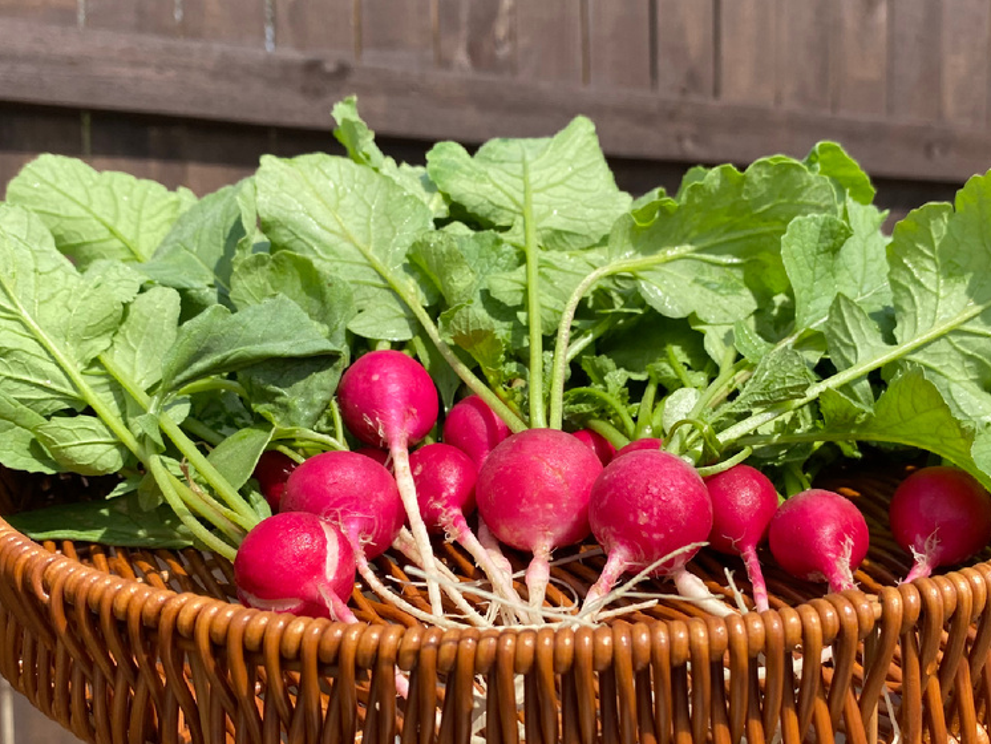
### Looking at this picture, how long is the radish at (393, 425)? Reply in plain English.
Roughly 8.2 cm.

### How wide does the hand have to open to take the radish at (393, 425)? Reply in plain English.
That'd be about 2.6 cm.

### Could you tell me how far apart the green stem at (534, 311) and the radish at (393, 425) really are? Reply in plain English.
I get 5.9 cm.

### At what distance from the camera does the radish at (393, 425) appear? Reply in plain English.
Roughly 43.6 cm.

